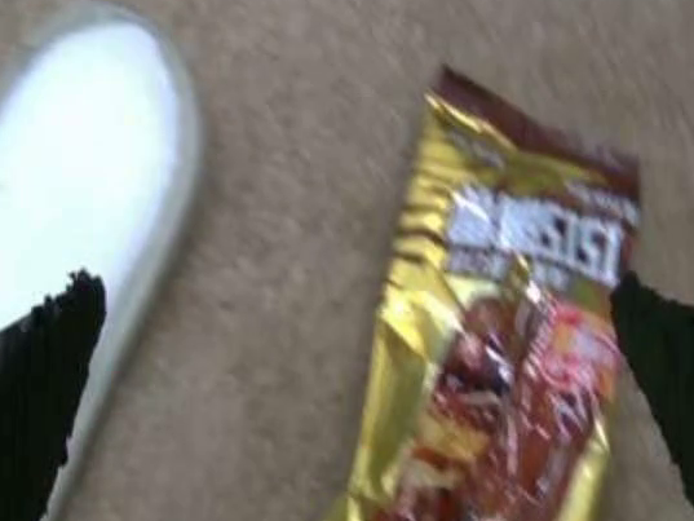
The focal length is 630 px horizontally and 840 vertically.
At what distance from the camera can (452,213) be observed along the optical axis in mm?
200

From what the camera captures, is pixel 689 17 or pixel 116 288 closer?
pixel 116 288

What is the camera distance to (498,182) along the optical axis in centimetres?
20.5

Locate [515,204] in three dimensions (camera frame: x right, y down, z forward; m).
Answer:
(0.053, -0.013, 0.201)

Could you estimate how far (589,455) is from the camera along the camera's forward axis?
0.570ft

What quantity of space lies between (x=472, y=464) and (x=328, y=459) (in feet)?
0.144

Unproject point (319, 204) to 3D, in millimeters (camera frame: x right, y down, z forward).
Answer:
(-10, -14, 222)

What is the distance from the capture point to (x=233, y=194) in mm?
224

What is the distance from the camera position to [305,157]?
0.229m

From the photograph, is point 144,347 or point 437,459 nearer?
point 437,459

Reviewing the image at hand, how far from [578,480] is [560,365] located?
0.025 meters

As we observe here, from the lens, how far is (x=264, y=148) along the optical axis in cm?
23.1

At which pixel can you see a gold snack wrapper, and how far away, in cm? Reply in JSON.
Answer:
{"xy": [493, 442], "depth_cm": 17.3}

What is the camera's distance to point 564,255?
195mm

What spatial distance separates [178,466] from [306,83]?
0.384 feet

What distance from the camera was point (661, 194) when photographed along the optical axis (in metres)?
0.218

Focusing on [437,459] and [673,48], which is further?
[673,48]

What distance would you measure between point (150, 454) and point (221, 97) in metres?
0.106
